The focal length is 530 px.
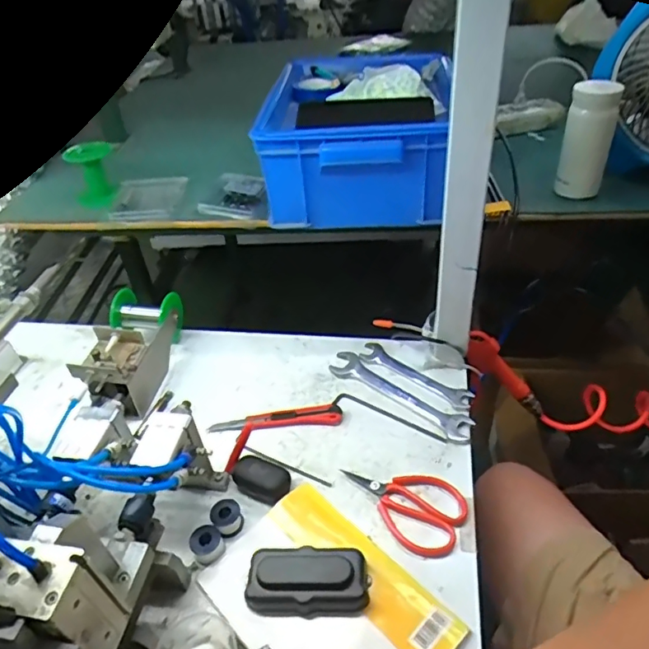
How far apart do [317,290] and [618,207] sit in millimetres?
1087

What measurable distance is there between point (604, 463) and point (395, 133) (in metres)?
0.919

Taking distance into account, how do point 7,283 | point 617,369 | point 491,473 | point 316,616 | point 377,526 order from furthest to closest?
point 617,369
point 7,283
point 491,473
point 377,526
point 316,616

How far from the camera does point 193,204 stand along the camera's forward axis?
74.6cm

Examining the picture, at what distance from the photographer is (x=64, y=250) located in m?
1.939

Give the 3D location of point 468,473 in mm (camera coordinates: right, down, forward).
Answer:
(150, 155, 554)

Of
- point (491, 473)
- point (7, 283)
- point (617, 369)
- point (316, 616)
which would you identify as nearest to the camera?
point (316, 616)

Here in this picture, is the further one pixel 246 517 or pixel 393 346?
pixel 393 346

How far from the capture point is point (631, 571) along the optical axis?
54.9 centimetres

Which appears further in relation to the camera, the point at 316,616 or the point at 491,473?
the point at 491,473

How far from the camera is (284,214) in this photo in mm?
676

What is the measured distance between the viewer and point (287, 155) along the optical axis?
0.617m

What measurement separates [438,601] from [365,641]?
0.073 m

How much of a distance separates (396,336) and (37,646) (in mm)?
506

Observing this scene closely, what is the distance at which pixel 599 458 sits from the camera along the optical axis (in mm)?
1137

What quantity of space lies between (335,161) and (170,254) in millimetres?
1524

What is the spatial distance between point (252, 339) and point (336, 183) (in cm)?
24.9

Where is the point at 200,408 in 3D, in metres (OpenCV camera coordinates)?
(-0.154, 0.105, 0.657)

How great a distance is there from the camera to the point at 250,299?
178.4cm

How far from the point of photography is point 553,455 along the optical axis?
1128 mm

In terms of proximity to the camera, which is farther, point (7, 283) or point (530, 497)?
point (7, 283)

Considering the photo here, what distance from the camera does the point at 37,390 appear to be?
69.7 centimetres

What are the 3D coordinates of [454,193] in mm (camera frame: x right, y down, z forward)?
(129, -130, 526)
